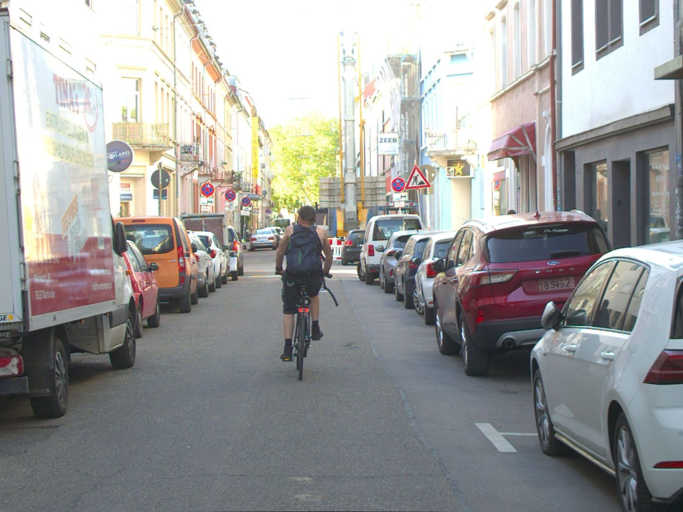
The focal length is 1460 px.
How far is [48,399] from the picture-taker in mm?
12008

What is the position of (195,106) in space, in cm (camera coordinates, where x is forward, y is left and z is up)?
(7404, 741, 756)

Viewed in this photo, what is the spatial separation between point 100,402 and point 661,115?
12.6 m

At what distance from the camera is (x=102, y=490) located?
864cm

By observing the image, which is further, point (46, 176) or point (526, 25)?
point (526, 25)

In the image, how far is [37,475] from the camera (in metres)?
9.34

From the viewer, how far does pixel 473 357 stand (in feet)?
50.0

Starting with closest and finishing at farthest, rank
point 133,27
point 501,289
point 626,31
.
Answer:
point 501,289 < point 626,31 < point 133,27

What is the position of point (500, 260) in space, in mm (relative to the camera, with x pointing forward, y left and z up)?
(15001, -1623, -40)

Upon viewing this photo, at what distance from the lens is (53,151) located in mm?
11705

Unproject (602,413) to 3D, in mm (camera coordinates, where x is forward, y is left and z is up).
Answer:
(8305, -1479, -886)

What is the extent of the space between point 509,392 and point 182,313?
13.1 meters

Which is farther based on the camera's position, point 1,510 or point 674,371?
point 1,510

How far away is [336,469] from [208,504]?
1412 mm

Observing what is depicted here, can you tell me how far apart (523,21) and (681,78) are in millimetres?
19692

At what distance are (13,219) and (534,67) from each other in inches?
1164

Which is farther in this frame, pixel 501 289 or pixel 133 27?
pixel 133 27

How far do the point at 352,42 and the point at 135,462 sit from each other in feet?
194

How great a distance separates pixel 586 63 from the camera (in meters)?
30.5

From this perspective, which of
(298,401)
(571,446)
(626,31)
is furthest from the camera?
(626,31)

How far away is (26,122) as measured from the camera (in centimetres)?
1083

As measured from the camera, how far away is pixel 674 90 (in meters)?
22.9

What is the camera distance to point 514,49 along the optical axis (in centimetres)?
4177
